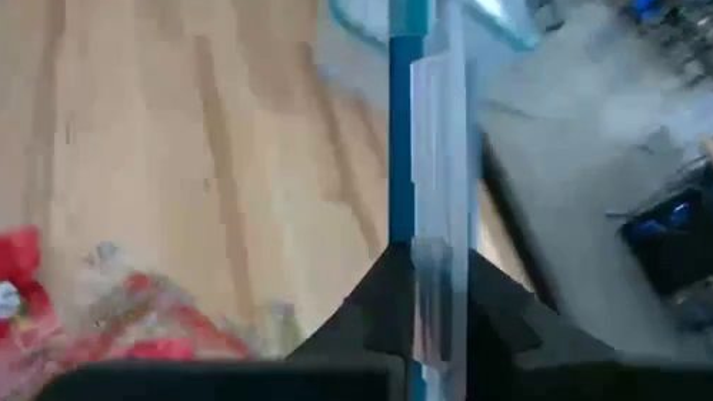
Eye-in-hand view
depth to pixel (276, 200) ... 34.8 centimeters
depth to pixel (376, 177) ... 42.6 centimeters
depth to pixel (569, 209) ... 260.5 centimeters
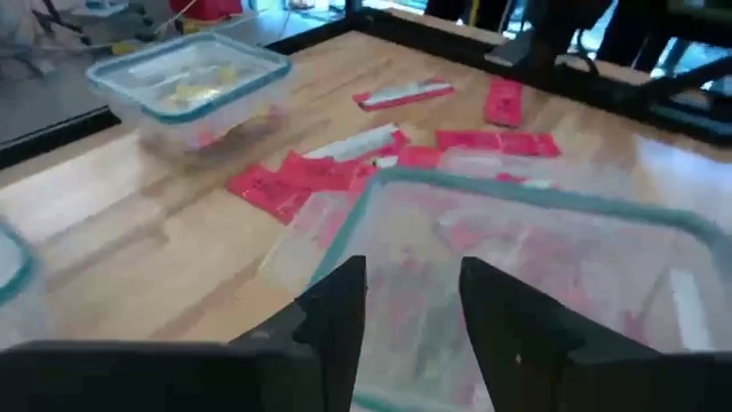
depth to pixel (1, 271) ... 26.6 centimeters
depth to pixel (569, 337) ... 6.0 centimeters
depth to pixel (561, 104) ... 55.3 centimeters
